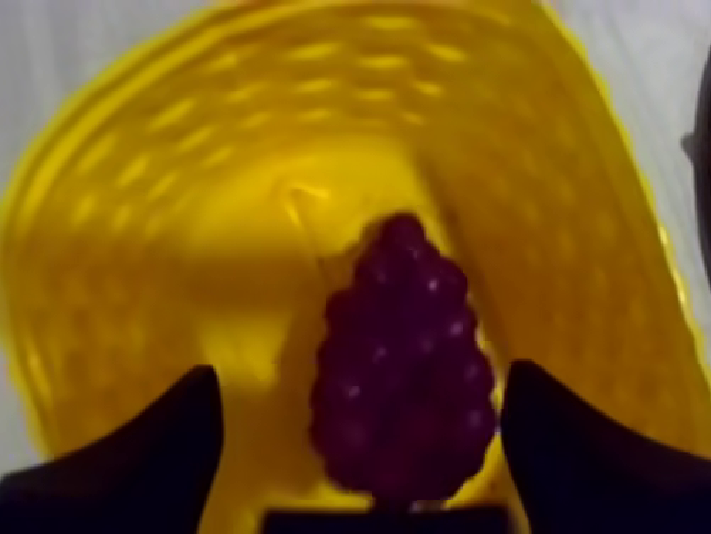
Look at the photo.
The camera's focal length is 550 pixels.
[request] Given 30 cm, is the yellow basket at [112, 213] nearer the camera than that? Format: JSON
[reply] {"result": true}
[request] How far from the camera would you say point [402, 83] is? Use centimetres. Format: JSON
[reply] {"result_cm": 20.7}
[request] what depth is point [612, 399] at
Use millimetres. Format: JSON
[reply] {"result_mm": 178}
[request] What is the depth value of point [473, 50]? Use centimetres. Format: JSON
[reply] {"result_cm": 17.3}
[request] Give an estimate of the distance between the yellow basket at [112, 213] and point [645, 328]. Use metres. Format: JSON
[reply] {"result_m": 0.193}
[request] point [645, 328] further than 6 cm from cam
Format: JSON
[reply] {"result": true}
